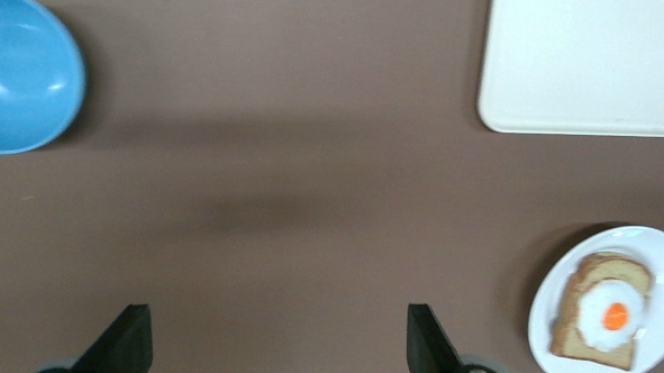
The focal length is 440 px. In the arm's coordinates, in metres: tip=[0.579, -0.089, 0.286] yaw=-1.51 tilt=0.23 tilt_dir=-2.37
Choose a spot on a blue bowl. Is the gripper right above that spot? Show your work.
Blue bowl: at (14, 60)
Going straight down, the gripper lands at: (254, 139)
Offset right in the picture ~ -0.209 m
Offset up in the picture ~ 0.086 m
Picture right, in the arm's axes = (cos(yaw), sin(yaw)) = (cos(-1.51), sin(-1.51)) = (0.061, -0.998)
Picture up, in the arm's axes = (-sin(yaw), cos(yaw)) = (0.998, 0.061)
Move = offset right * picture right + offset up * picture up = -0.209 * (0.061, -0.998) + 0.086 * (0.998, 0.061) = (0.073, 0.214) m
Target = tip + move = (0.579, -0.089) + (0.073, 0.214) = (0.652, 0.125) m
Length of the move = sqrt(0.073**2 + 0.214**2) = 0.226 m
Lined up (within 0.02 m)? 0.226 >= 0.02, so no
